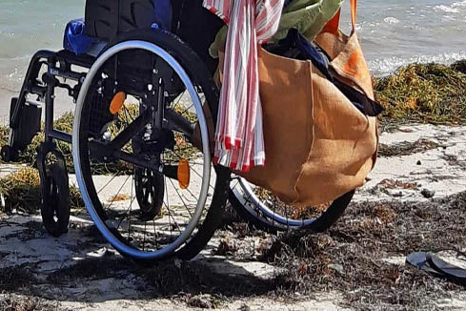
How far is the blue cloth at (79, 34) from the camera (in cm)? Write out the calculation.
Endpoints: (80, 18), (79, 55)
Real size ≈ 15.5 cm
Size in the image = sqrt((80 - 79)^2 + (55 - 18)^2) = 37 px
Focal length ≈ 1110 px
Distance from the camera = focal length * real size / size in the image = 1110 * 15.5 / 37 = 465.0 cm
